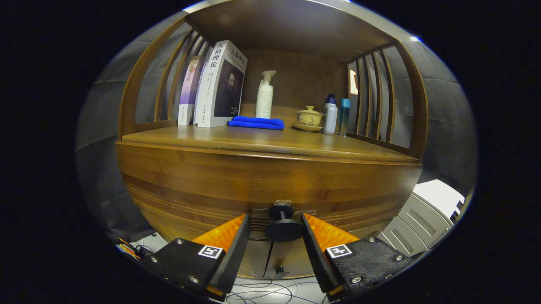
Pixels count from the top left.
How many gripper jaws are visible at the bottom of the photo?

Two jaws

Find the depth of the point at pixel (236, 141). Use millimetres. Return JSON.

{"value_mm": 142}

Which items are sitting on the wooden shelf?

The shelf holds books, a white pump bottle, a blue cloth, a lidded cup on a saucer, and two small bottles.

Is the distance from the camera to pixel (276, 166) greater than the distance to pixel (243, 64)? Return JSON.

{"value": false}

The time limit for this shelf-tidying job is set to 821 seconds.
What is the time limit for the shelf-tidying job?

821 seconds

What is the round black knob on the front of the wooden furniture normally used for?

It is gripped to pull a drawer or door open and push it closed.

